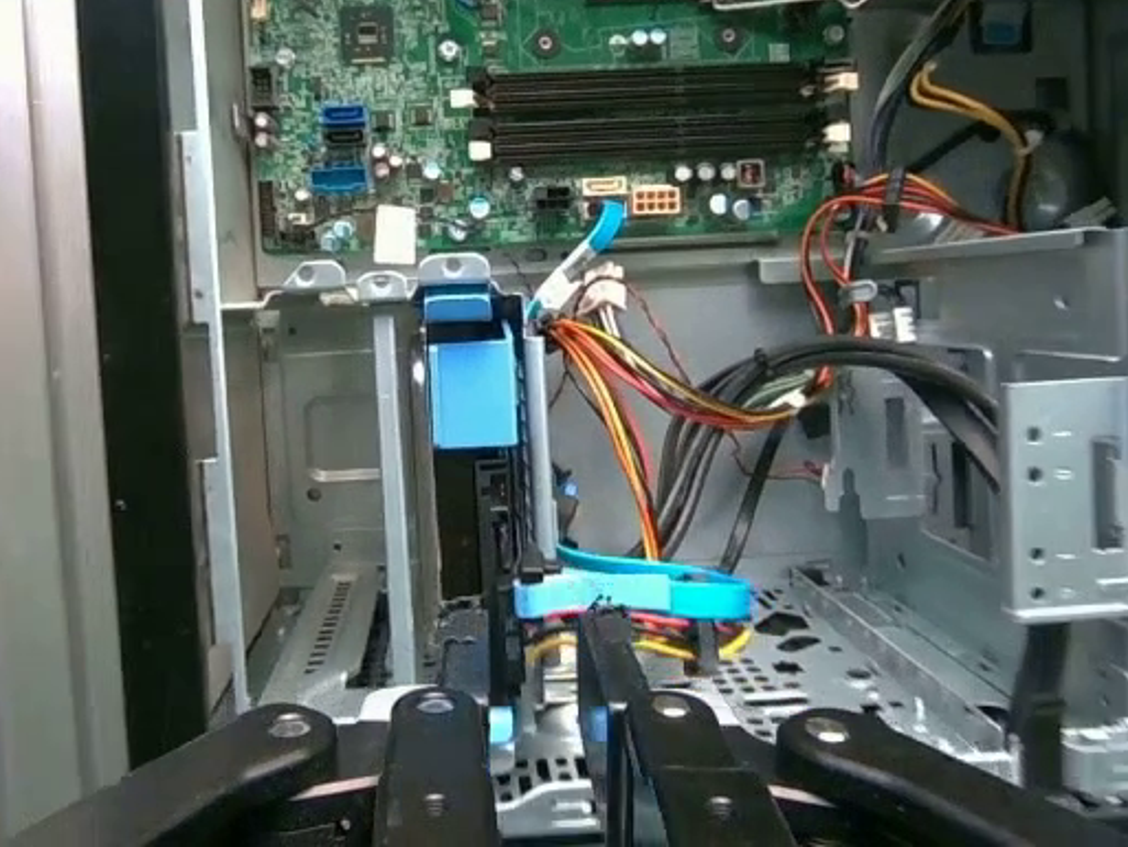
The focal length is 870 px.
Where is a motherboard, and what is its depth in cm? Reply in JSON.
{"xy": [524, 16], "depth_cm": 35.5}
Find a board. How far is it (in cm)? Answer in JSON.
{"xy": [368, 31], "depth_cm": 35.2}
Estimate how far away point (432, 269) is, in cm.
21.2
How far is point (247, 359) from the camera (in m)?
0.343
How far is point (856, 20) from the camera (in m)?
0.368
